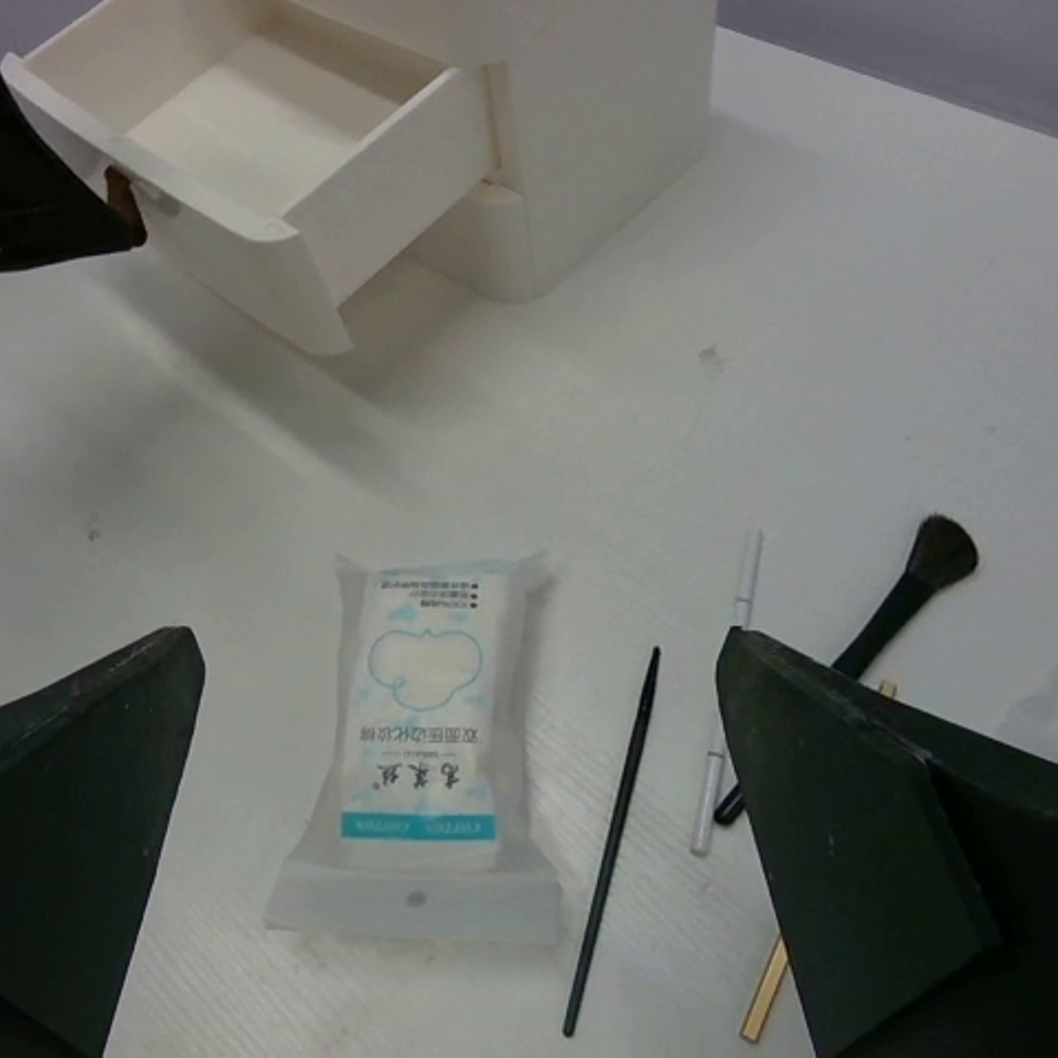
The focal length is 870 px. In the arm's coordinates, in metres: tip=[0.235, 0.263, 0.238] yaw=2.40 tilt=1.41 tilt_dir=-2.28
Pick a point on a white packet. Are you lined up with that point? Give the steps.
White packet: pixel (422, 741)
Where the gripper would land if it went straight down: (555, 876)
Gap right in the image ≈ -0.048 m
Gap up in the image ≈ 0.048 m
Image right, in the arm's axes = (cos(yaw), sin(yaw)) = (cos(2.40), sin(2.40)) = (-0.737, 0.675)
Image up, in the arm's axes = (-sin(yaw), cos(yaw)) = (-0.675, -0.737)
Move = gap right * image right + gap up * image up = -0.048 * (-0.737, 0.675) + 0.048 * (-0.675, -0.737) = (0.003, -0.068) m
Goal = tip + move = (0.235, 0.263) + (0.003, -0.068) = (0.238, 0.195) m
Length of the move = sqrt(0.003^2 + (-0.068)^2) = 0.068 m
Lined up (within 0.02 m)? 0.068 >= 0.02, so no
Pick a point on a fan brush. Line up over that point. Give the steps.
Fan brush: pixel (913, 585)
Where the gripper would land if it went straight down: (555, 876)
Gap right in the image ≈ 0.164 m
Gap up in the image ≈ 0.119 m
Image right, in the arm's axes = (cos(yaw), sin(yaw)) = (cos(2.40), sin(2.40)) = (-0.737, 0.675)
Image up, in the arm's axes = (-sin(yaw), cos(yaw)) = (-0.675, -0.737)
Move = gap right * image right + gap up * image up = 0.164 * (-0.737, 0.675) + 0.119 * (-0.675, -0.737) = (-0.201, 0.023) m
Goal = tip + move = (0.235, 0.263) + (-0.201, 0.023) = (0.034, 0.286) m
Length of the move = sqrt((-0.201)^2 + 0.023^2) = 0.202 m
Lined up to begin with (within 0.02 m)? 0.202 >= 0.02, so no
